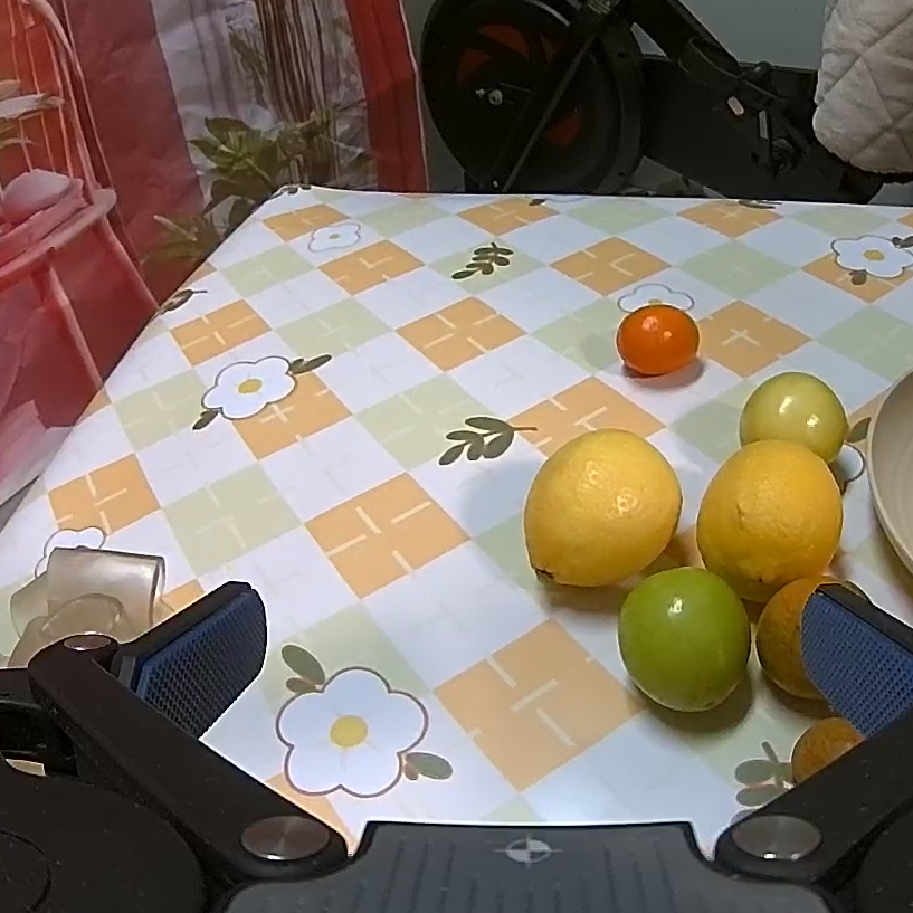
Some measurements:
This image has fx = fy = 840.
When you look at this picture and think about how far things are from the camera, which would you say is nearer, the exercise bike at <547, 95> or the yellow fruit at <602, 509>? Answer in a sentence.
It's the yellow fruit.

I'm about to grab the small orange at <658, 338>. How wide is it? Give it in centimetres. Tell me briefly.
4 centimeters or so.

Does the yellow fruit at <602, 509> stretch wider than 2.6 centimeters? Return a boolean.
True

From where the camera stands, is the green fruit at <683, 625> or the small orange at <658, 338> closer? Answer in a sentence.
The green fruit is in front.

